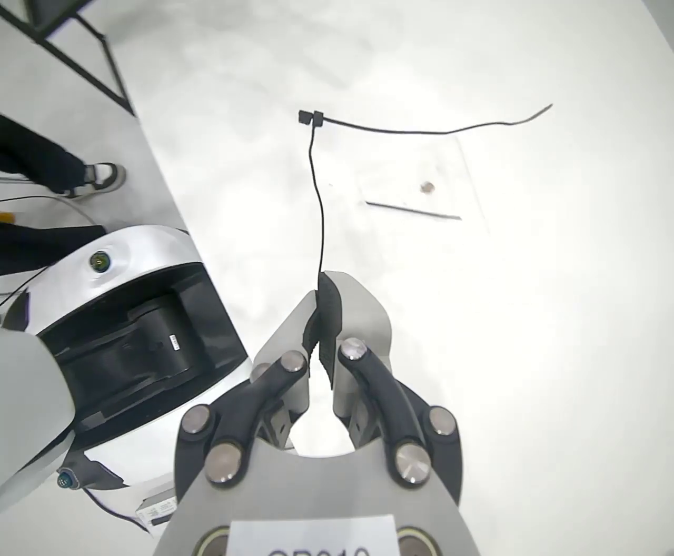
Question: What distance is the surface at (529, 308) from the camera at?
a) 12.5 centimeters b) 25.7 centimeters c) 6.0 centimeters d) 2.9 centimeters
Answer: b

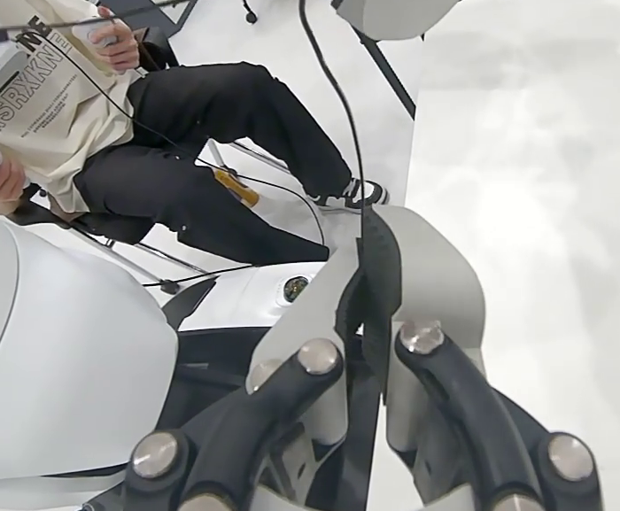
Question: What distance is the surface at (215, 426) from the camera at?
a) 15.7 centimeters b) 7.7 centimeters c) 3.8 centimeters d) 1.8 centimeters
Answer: b

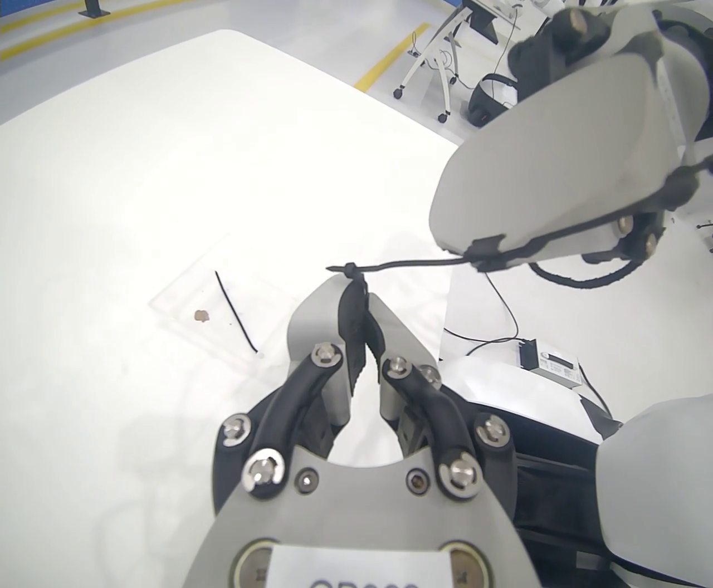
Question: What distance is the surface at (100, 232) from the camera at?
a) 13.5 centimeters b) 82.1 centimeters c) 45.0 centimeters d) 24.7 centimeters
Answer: d

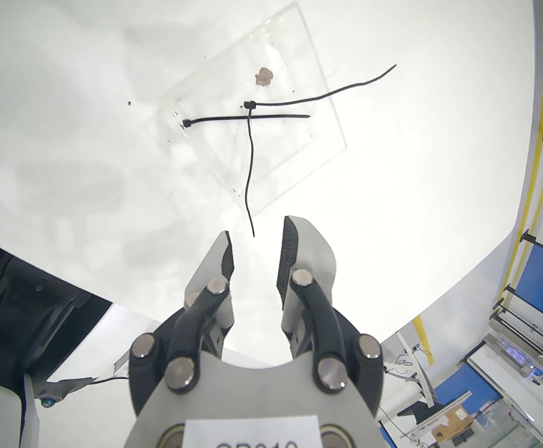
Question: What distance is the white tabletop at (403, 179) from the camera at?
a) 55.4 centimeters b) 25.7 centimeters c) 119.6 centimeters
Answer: b

